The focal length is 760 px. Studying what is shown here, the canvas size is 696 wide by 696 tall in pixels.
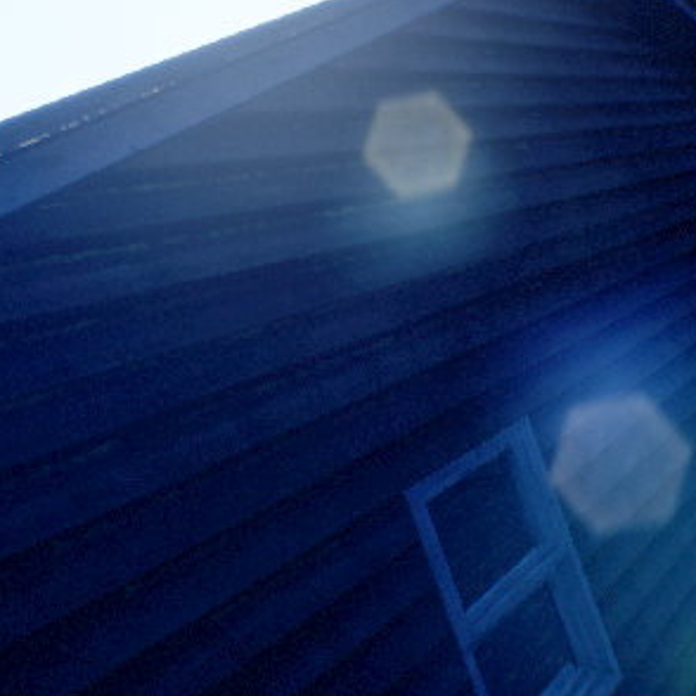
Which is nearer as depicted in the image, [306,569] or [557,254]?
[306,569]

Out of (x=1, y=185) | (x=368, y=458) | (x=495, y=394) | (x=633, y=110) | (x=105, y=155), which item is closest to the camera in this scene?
(x=1, y=185)

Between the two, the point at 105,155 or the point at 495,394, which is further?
the point at 495,394

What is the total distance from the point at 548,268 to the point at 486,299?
702 millimetres

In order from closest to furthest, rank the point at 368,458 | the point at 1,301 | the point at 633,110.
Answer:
the point at 1,301, the point at 368,458, the point at 633,110

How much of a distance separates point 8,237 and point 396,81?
7.46 feet

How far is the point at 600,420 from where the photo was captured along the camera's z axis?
15.5 feet

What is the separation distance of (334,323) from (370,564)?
1079 millimetres

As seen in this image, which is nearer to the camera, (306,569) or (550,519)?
(306,569)

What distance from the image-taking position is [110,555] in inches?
111

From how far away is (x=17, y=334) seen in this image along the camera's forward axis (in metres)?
2.79

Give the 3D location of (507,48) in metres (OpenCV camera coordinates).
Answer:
(1.11, -2.10, 5.03)

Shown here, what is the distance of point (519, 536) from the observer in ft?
34.2

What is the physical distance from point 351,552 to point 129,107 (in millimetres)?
1976

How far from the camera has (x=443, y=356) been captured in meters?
3.99

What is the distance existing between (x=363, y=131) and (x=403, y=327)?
3.50 feet

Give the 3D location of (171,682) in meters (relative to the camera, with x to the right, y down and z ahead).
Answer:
(-0.56, 1.12, 2.86)

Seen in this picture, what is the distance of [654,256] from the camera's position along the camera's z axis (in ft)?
18.7

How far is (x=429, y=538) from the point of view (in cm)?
365

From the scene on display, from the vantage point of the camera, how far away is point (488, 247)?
14.5 feet

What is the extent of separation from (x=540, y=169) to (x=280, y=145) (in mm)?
2102

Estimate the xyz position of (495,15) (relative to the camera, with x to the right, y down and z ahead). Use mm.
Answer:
(1028, -2333, 5026)

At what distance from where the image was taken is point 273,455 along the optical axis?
3.27 metres
